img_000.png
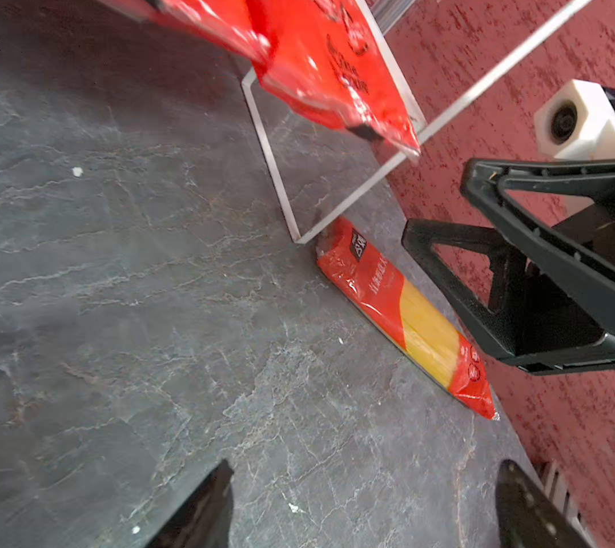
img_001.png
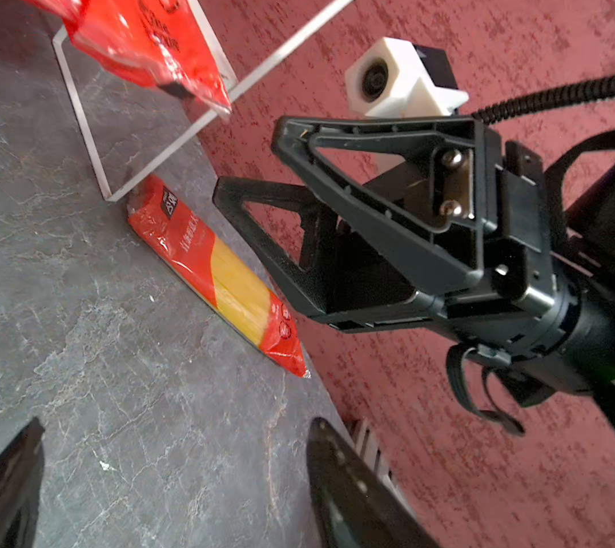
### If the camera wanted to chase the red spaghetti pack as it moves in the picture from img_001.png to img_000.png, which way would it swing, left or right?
right

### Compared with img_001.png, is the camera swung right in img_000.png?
no

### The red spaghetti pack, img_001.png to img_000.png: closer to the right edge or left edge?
right edge

